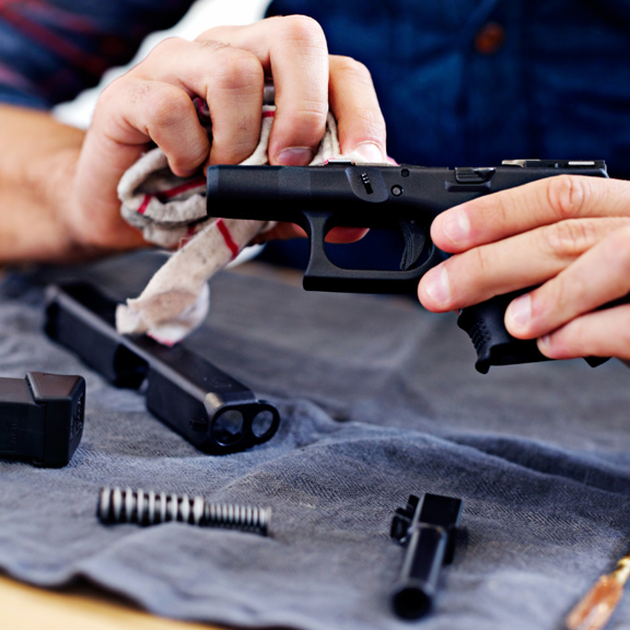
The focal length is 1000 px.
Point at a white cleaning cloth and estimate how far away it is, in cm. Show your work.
Pixel: (187, 233)
Endpoints: (132, 331), (271, 92)
Apparent size = √((271 − 132)² + (331 − 92)²) = 276 px
Physical size ≈ 13.1 cm
Depth = focal length × physical size ÷ apparent size = 1000 × 13.1 ÷ 276 = 47.5 cm
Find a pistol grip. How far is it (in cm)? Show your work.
Pixel: (499, 336)
Endpoints: (458, 315), (594, 366)
Apparent size = √((594 − 458)² + (366 − 315)²) = 145 px
Physical size ≈ 6.0 cm
Depth = focal length × physical size ÷ apparent size = 1000 × 6.0 ÷ 145 = 41.4 cm
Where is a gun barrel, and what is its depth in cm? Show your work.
Pixel: (420, 572)
Endpoints: (405, 618), (434, 527)
Apparent size = √((434 − 405)² + (618 − 527)²) = 96 px
Physical size ≈ 3.1 cm
Depth = focal length × physical size ÷ apparent size = 1000 × 3.1 ÷ 96 = 32.3 cm
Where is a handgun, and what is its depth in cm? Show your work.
Pixel: (388, 210)
Endpoints: (208, 178), (602, 359)
Apparent size = √((602 − 208)² + (359 − 178)²) = 434 px
Physical size ≈ 18.1 cm
Depth = focal length × physical size ÷ apparent size = 1000 × 18.1 ÷ 434 = 41.7 cm
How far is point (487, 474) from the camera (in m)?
0.423
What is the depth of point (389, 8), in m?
0.685
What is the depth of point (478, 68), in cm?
67.5
